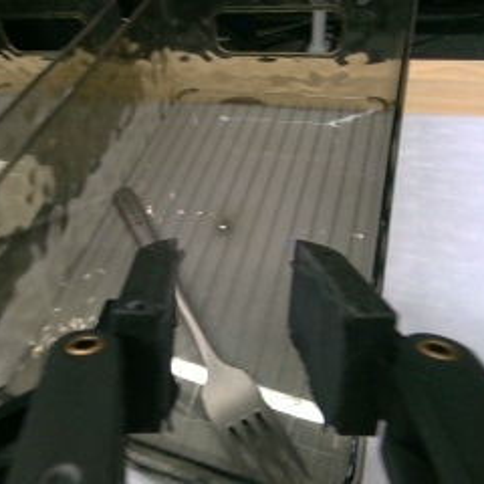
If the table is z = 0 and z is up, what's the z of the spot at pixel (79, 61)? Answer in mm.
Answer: 61 mm
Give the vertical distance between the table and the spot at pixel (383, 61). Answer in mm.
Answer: 24 mm
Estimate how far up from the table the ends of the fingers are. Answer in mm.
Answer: 93 mm
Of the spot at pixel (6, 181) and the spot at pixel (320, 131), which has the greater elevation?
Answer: the spot at pixel (6, 181)
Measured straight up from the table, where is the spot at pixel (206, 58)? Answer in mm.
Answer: 24 mm
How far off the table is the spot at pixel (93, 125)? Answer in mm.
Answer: 47 mm
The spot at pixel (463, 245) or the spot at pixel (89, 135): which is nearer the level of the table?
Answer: the spot at pixel (463, 245)
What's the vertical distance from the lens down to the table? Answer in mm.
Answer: 186 mm
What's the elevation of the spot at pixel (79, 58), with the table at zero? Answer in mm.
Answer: 63 mm
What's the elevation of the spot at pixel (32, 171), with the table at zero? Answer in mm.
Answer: 61 mm
